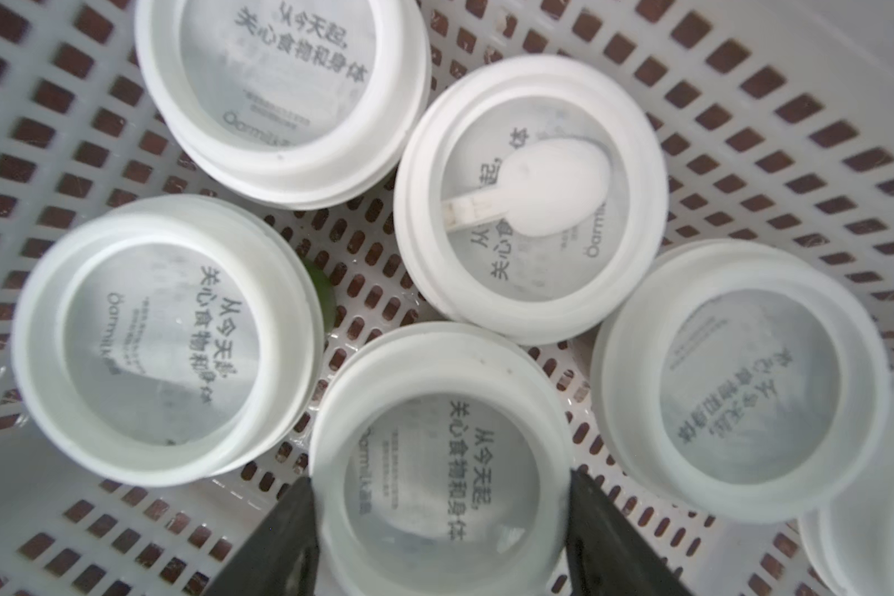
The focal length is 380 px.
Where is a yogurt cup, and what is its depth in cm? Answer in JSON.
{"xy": [168, 334], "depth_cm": 10.0}
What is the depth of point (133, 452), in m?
0.095
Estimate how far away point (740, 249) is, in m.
0.100
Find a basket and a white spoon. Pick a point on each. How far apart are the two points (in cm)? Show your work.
Basket: pixel (814, 95), depth ≈ 8.6 cm
White spoon: pixel (551, 188), depth ≈ 9.8 cm
Offset in the image plane ≈ 6.0 cm
Depth offset = 9.8 - 8.6 = 1.2 cm
Straight-line distance = √(offset in the image plane² + depth offset²) = √(6.0² + 1.2²) = 6.1 cm
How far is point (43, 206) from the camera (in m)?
0.107
